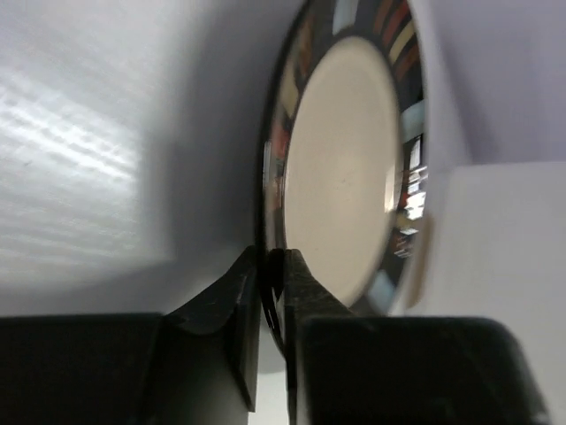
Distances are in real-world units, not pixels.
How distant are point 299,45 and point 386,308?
0.614 feet

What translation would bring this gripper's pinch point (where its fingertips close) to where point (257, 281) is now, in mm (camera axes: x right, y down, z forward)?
(-3, 4, -38)

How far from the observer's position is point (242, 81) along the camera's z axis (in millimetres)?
144

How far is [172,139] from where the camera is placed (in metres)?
0.121

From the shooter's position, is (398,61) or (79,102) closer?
(79,102)

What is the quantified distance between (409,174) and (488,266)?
0.489ft

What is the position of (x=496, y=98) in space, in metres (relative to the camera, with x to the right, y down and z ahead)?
(0.287, -0.162, 0.466)

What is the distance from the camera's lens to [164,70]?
0.116m

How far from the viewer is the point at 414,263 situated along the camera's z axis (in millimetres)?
380

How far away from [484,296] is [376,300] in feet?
0.510

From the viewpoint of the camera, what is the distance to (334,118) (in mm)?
184

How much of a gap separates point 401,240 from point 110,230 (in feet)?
0.716

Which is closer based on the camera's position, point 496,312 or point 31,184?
point 31,184

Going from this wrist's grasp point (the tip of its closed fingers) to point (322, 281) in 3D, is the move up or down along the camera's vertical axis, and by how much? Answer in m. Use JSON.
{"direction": "down", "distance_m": 0.020}

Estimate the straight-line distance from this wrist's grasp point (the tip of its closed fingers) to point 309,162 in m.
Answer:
0.051

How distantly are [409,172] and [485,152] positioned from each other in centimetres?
41.2

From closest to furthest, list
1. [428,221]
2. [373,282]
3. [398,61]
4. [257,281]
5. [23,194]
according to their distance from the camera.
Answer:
[23,194] → [257,281] → [398,61] → [373,282] → [428,221]

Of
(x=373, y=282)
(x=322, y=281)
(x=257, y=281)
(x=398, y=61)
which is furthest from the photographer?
(x=373, y=282)

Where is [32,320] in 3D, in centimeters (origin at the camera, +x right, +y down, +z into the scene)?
(-2.6, 1.0, 3.5)

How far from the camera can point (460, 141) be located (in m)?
0.505

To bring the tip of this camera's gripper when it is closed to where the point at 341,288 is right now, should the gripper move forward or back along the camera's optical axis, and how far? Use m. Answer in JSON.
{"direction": "forward", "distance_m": 0.067}

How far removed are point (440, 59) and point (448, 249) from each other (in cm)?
21.2

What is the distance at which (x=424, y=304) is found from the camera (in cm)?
37.0

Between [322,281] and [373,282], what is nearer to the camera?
[322,281]

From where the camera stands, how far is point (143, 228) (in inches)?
4.57

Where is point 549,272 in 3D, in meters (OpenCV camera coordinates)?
(0.232, 0.048, 0.301)

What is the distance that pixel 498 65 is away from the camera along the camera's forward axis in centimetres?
41.0
